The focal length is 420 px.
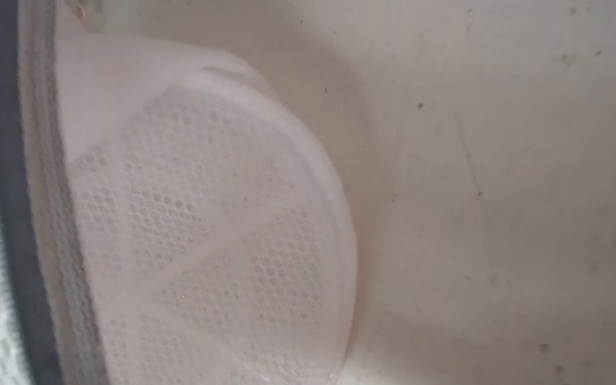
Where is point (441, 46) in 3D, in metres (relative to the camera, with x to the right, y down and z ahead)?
(0.041, -0.043, 0.159)

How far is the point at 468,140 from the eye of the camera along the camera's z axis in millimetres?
151

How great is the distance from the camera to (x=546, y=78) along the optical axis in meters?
0.15

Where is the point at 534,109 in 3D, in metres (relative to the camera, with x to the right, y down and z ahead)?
(0.065, -0.021, 0.147)

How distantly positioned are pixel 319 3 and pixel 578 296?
4.94 inches

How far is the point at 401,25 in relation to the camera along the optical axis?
0.16 metres

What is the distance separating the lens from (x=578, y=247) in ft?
0.45

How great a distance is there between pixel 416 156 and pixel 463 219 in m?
0.03

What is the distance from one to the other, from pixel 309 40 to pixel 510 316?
113 millimetres

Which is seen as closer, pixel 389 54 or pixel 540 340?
pixel 540 340

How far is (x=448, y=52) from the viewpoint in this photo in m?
0.16

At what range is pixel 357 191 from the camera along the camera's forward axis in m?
0.16

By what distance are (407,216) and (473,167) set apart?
0.077 ft

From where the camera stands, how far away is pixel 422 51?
0.16m

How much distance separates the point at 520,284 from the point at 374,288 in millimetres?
42

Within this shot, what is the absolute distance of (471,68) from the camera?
15.5 cm

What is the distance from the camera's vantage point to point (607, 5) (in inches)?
5.80

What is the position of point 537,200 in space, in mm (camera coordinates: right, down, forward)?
(66, 4, 143)

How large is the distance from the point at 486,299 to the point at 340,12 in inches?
4.20
